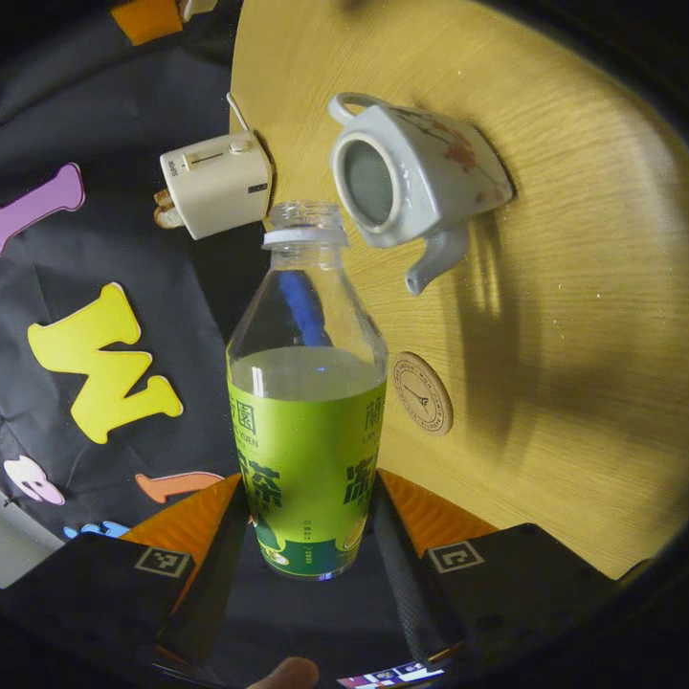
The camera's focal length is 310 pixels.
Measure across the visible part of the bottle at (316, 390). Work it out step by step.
Physical span ≈ 5.2 cm
Edge pixels: (229, 386), (384, 394)
Span in pixels = sqrt((384 - 229)^2 + (394 - 386)^2) = 155 px
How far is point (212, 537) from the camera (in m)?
0.083
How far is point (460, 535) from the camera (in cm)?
7.4
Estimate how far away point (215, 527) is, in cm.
8.9
